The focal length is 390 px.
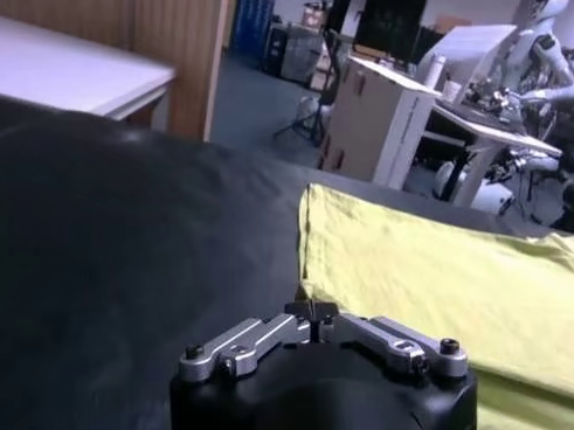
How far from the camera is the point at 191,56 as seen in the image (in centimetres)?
102.1

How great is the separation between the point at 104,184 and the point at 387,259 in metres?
0.30

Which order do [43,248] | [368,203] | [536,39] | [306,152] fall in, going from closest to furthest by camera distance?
[43,248] < [368,203] < [536,39] < [306,152]

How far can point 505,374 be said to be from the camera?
0.899ft

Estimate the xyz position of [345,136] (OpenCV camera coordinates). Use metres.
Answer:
(0.242, -0.325, 1.581)

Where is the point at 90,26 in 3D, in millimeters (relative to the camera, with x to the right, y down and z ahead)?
(-600, -577, 1180)

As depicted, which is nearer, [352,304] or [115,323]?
[115,323]

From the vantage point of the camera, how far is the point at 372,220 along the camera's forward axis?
1.559 feet

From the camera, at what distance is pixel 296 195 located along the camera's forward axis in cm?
48.7

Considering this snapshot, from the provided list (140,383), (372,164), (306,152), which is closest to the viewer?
(140,383)

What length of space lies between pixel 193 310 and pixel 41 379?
0.321ft

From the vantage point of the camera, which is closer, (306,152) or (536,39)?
(536,39)

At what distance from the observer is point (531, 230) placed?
0.59 meters

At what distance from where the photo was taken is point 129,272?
295 millimetres

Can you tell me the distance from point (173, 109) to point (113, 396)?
1.01 metres

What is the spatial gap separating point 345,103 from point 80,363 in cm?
155.9

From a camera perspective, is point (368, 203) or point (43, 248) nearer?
point (43, 248)

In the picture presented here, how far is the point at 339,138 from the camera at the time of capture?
5.407ft

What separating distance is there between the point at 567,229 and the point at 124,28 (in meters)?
2.32

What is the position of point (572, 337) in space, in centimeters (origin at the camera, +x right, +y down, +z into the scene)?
(27.4, 11.7, 35.8)

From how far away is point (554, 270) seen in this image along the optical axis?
478mm

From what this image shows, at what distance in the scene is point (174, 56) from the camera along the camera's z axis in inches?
42.12

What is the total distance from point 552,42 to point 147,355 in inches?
118.58
